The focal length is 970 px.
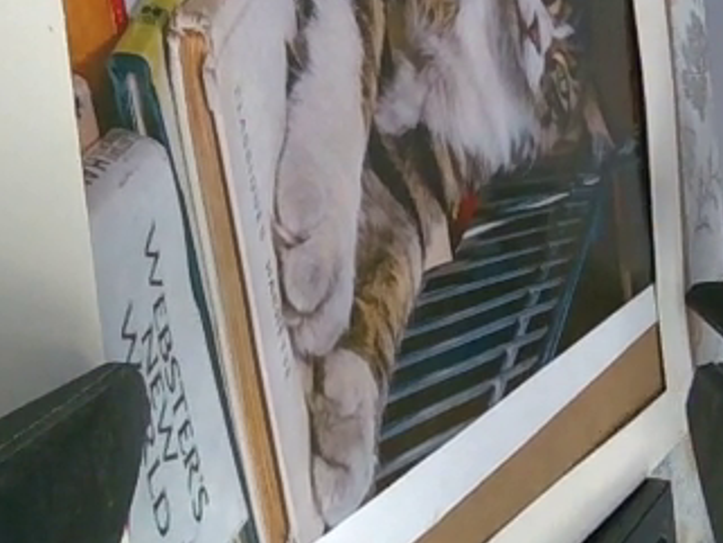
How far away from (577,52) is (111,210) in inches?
9.14

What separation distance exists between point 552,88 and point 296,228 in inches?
6.08

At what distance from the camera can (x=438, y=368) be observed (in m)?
0.243

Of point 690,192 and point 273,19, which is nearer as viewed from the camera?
point 273,19

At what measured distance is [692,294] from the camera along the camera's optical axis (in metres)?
0.451

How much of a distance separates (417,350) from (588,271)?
5.03 inches

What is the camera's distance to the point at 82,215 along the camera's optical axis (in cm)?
14.8

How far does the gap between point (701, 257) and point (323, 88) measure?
335 millimetres

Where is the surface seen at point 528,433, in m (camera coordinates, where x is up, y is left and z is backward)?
(-0.048, -0.050, -0.287)

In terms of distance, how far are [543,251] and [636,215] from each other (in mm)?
101

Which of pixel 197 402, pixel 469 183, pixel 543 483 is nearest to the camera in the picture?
pixel 197 402

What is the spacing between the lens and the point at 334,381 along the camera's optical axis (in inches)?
8.06

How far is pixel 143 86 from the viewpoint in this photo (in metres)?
0.163

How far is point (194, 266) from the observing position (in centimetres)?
17.1

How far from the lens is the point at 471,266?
0.861ft

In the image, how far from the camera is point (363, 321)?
21.6 cm

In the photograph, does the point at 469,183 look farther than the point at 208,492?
Yes

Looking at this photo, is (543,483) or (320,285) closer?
(320,285)

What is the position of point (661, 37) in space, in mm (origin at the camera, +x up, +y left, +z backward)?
(108, -139, -436)

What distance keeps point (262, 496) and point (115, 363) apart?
0.160ft

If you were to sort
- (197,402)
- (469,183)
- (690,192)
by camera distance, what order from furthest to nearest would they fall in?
(690,192) → (469,183) → (197,402)

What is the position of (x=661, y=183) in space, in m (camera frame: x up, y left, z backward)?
(0.039, -0.135, -0.424)

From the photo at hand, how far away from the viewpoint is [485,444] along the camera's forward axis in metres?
0.263
